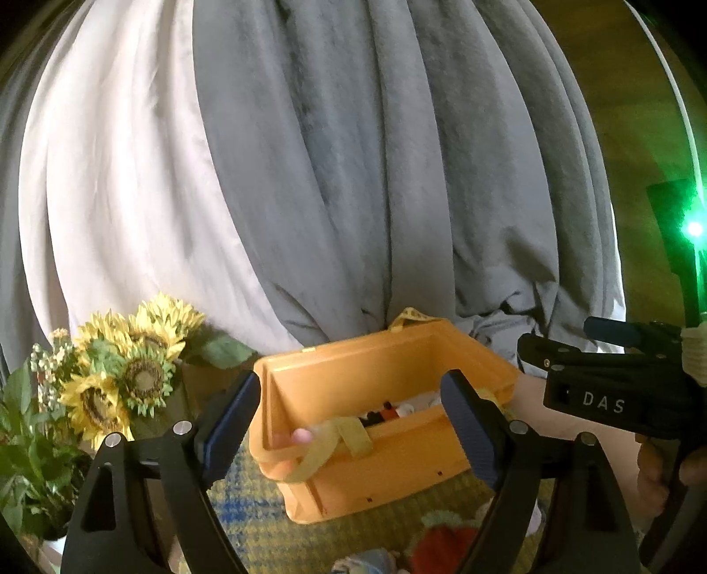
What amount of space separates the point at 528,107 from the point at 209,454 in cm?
55.5

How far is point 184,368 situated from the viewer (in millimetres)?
324

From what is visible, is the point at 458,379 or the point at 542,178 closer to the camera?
the point at 458,379

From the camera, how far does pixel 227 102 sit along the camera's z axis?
0.293 m

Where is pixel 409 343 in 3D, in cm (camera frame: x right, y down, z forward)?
(9.0, 6.6, 40.4)

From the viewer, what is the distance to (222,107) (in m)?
0.299

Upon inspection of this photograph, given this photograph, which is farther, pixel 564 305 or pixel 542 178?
pixel 564 305

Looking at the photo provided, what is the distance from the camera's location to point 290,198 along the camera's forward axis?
0.338 m

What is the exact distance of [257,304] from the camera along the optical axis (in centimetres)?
46.2

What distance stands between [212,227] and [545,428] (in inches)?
24.83

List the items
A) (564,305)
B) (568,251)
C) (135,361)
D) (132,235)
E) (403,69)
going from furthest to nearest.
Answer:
(564,305) > (568,251) > (132,235) > (403,69) > (135,361)

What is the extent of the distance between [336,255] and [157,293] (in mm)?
290

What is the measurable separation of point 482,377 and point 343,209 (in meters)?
0.292

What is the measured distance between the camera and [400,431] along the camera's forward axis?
0.704 ft

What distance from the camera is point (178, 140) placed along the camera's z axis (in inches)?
12.41

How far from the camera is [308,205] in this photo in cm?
34.3

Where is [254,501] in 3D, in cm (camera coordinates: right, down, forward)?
(-12.5, 26.3, 26.7)

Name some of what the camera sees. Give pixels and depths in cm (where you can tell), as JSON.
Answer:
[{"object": "pale yellow strap", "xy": [329, 444], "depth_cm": 20.3}, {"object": "orange plastic bin", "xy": [380, 473], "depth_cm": 25.0}, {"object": "white curtain", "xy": [111, 186]}, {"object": "green light", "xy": [694, 230]}]
